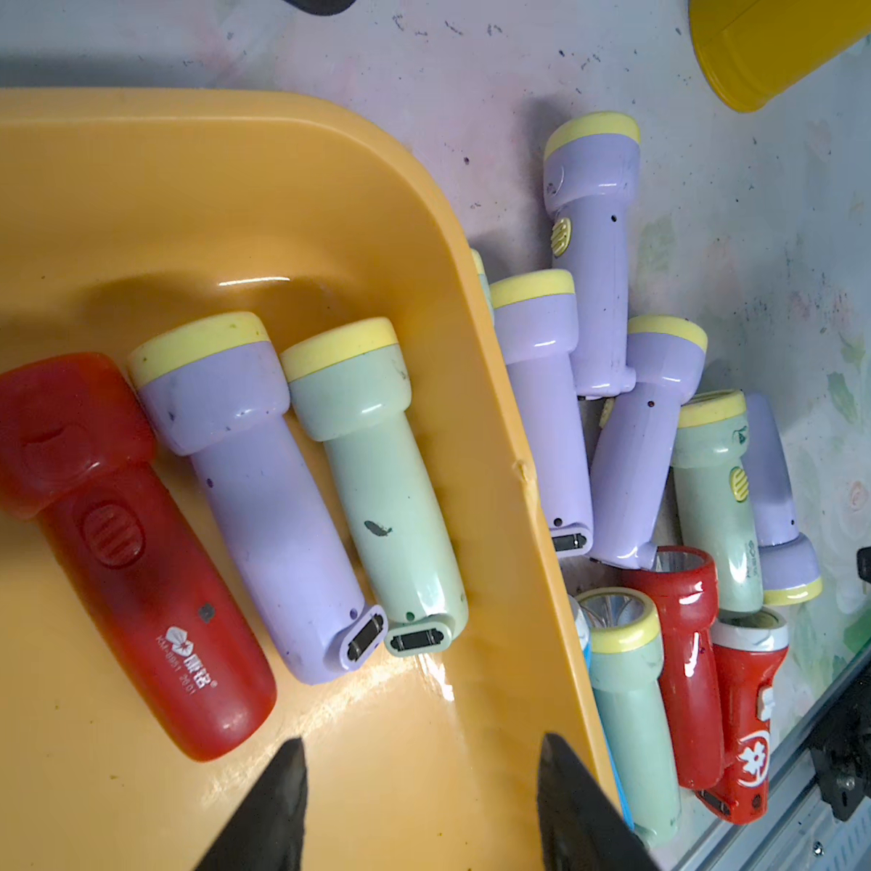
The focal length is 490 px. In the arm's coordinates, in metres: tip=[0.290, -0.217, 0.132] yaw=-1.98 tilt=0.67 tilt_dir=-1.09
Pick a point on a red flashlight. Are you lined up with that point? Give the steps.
Red flashlight: pixel (48, 427)
Spot straight below the gripper: (319, 634)
Offset right in the image ~ -0.075 m
Offset up in the image ~ 0.063 m
Image right, in the arm's axes = (cos(yaw), sin(yaw)) = (cos(-1.98), sin(-1.98)) = (-0.398, -0.917)
Image up, in the arm's axes = (-sin(yaw), cos(yaw)) = (0.917, -0.398)
Move = offset right * image right + offset up * image up = -0.075 * (-0.398, -0.917) + 0.063 * (0.917, -0.398) = (0.088, 0.044) m
Goal = tip + move = (0.290, -0.217) + (0.088, 0.044) = (0.378, -0.173) m
Length of the move = sqrt(0.088**2 + 0.044**2) = 0.098 m
Lined up (within 0.02 m)? 0.098 >= 0.02, so no
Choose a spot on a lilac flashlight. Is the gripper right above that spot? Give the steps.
Lilac flashlight: pixel (207, 373)
Spot straight below the gripper: (319, 634)
Offset right in the image ~ -0.036 m
Offset up in the image ~ 0.079 m
Image right, in the arm's axes = (cos(yaw), sin(yaw)) = (cos(-1.98), sin(-1.98)) = (-0.398, -0.917)
Image up, in the arm's axes = (-sin(yaw), cos(yaw)) = (0.917, -0.398)
Move = offset right * image right + offset up * image up = -0.036 * (-0.398, -0.917) + 0.079 * (0.917, -0.398) = (0.087, 0.002) m
Goal = tip + move = (0.290, -0.217) + (0.087, 0.002) = (0.377, -0.215) m
Length of the move = sqrt(0.087**2 + 0.002**2) = 0.087 m
Lined up (within 0.02 m)? 0.087 >= 0.02, so no
